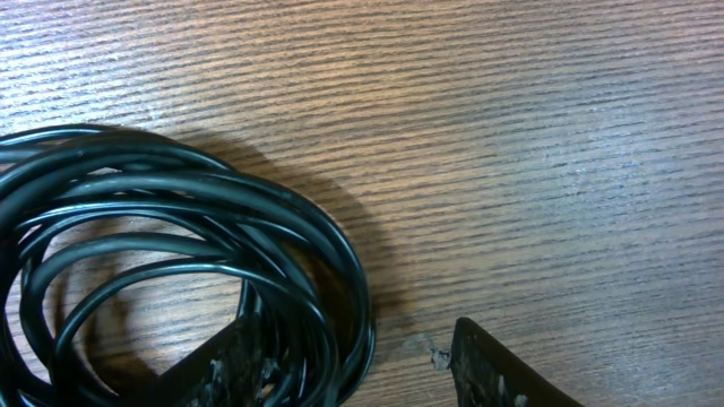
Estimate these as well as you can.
In this image, the depth of the surface at (51, 227) is roughly nine centimetres.
The direct distance between the surface at (390, 72) and the surface at (623, 112) works out to seven centimetres.
In terms of distance to the camera, between the surface at (623, 112) and the surface at (66, 153) the larger belongs to the surface at (623, 112).
The image puts the surface at (319, 273) at a depth of ten centimetres.
The range from the camera to the surface at (20, 84) is nine centimetres.
The distance from the camera to the surface at (390, 72) is ten centimetres.
